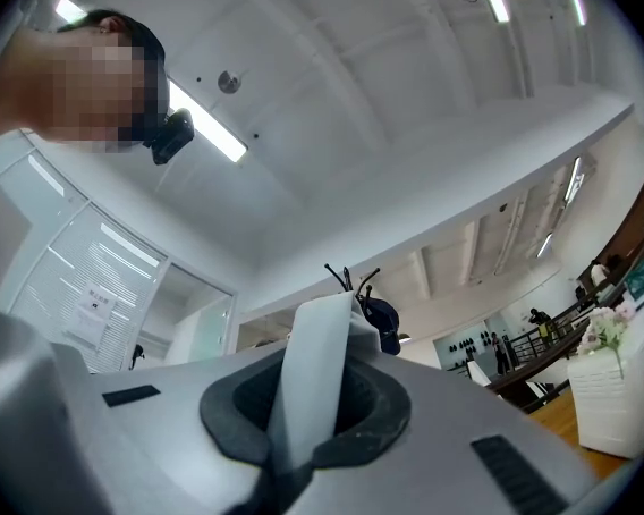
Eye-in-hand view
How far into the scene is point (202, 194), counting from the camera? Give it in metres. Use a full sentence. Point (202, 194) is at a depth of 2.23 metres.
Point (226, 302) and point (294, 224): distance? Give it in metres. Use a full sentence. The segment joining point (226, 302) and point (294, 224) has a length of 1.47 metres.
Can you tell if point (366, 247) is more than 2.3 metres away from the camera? no
